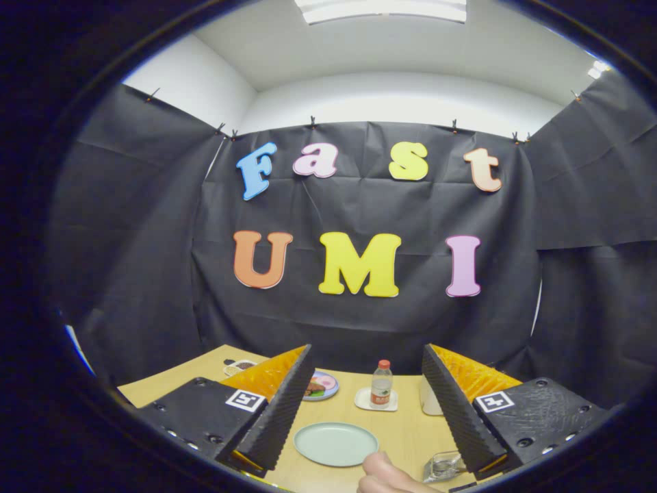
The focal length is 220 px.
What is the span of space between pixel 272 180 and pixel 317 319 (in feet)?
2.922

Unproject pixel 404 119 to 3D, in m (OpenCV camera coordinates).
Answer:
(0.451, -0.990, 1.182)

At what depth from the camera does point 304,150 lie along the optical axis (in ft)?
3.999

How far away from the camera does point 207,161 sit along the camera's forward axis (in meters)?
1.229

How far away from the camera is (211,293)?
106.3 cm

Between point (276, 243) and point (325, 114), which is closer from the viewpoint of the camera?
point (276, 243)

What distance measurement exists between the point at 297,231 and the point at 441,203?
28.47 inches

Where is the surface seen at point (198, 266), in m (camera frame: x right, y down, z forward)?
(-0.765, 0.119, 1.105)

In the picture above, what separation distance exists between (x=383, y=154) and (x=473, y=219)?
622mm

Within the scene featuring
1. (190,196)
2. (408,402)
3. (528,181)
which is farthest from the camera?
(190,196)

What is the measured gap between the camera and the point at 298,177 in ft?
3.834

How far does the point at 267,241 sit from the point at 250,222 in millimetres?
180

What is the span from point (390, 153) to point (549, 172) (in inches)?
35.44

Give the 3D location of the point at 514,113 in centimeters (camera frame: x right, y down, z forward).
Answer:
(141.5, -131.5, 95.0)

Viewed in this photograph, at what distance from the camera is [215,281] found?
1.069 metres

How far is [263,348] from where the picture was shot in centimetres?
96.9

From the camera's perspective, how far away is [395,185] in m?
1.023

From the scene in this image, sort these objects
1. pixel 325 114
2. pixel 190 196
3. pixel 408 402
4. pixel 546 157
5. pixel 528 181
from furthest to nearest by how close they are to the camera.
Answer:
pixel 325 114 → pixel 190 196 → pixel 528 181 → pixel 546 157 → pixel 408 402

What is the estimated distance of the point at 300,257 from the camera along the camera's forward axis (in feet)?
3.435

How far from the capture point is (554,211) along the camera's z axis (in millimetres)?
596

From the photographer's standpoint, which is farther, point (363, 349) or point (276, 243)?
point (276, 243)

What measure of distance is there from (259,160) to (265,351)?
1.270 metres

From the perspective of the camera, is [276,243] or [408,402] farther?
[276,243]
